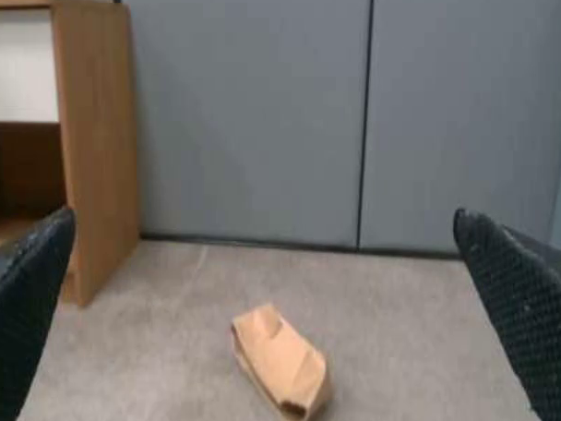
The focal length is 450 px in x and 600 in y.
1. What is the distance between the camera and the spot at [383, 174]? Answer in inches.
42.8
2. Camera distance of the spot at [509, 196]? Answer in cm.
107.6
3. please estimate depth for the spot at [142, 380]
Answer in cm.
68.2
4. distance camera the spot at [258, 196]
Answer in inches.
44.3
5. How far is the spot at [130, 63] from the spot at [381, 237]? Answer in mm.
684
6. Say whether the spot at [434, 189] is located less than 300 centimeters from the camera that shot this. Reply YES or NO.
YES.
